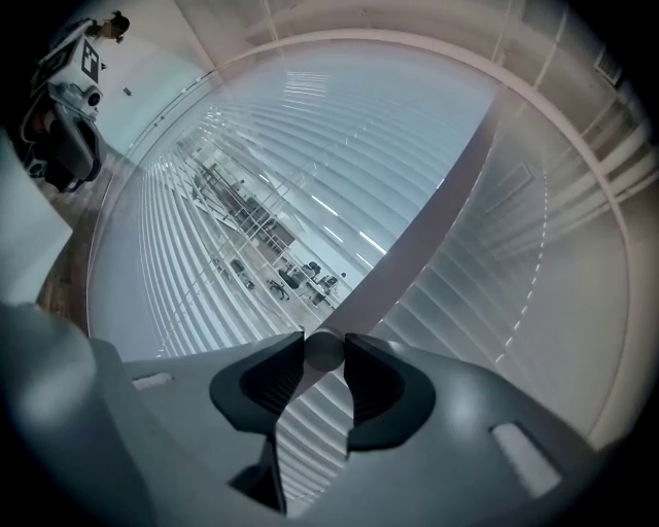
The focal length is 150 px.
**Depth order question: does the spot at pixel [281, 129] come after the spot at pixel [287, 264] going away from the camera? (yes/no)**
Yes.

**Depth order question: does the spot at pixel [396, 231] come after the spot at pixel [202, 222] going away from the camera? (yes/no)**
No.

**Depth order question: does the spot at pixel [299, 288] come after the spot at pixel [271, 230] going away from the camera? (yes/no)**
No.

**Depth reading at the spot at pixel [382, 176]?**
7.0 inches.

**Give an estimate of the distance between the spot at pixel [271, 230] and the spot at pixel [287, 264].**
2.1 inches.

**Give me the direct distance from the spot at pixel [299, 288] to the spot at pixel [382, 176].**
6.7 inches.

